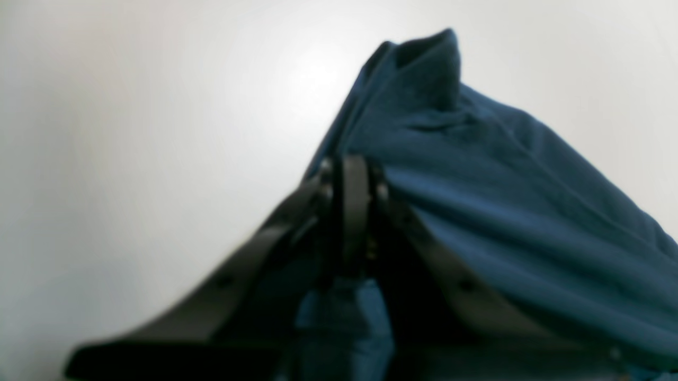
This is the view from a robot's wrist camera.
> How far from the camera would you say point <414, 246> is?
Somewhere near 7.5 centimeters.
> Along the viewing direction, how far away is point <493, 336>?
It's about 5.1 centimeters away.
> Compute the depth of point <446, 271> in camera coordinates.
Roughly 6.7 centimeters.
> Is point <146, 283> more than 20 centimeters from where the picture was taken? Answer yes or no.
no
